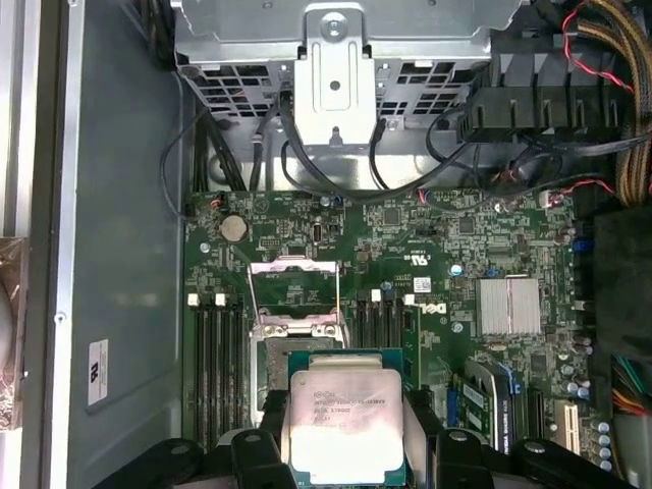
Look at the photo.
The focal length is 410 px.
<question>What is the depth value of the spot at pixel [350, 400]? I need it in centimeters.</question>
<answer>Looks like 15.3 cm.</answer>
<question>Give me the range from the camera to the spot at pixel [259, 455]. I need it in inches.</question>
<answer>Maybe 3.9 in.</answer>
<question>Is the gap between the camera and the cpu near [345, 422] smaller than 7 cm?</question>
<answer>no</answer>
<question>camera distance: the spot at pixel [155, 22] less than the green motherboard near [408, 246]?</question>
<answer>yes</answer>
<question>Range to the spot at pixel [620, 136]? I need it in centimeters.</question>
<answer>Somewhere near 24.6 cm.</answer>
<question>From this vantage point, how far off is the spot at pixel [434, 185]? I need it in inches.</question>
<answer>Approximately 12.9 in.</answer>
